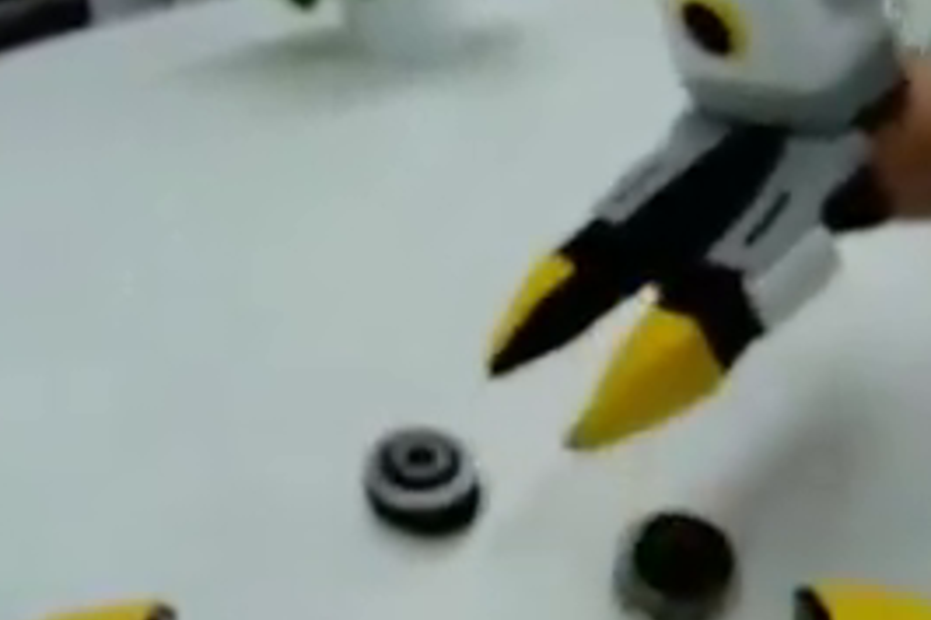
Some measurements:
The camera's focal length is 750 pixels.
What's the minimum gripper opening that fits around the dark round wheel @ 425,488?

Approximately 4.0 cm.

